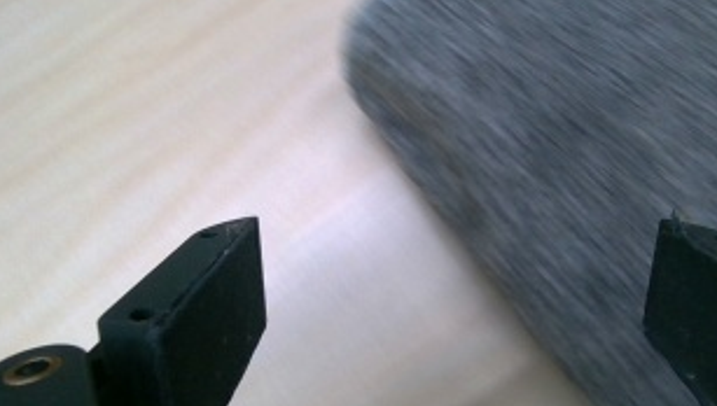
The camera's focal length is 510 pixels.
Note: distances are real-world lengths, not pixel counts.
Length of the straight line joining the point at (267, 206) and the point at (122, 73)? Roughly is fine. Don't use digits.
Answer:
Four inches
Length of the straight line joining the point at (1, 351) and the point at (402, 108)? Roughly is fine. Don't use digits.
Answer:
Six inches
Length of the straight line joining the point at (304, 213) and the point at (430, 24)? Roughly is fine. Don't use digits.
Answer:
Three inches
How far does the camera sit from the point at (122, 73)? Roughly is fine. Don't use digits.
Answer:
Eight inches
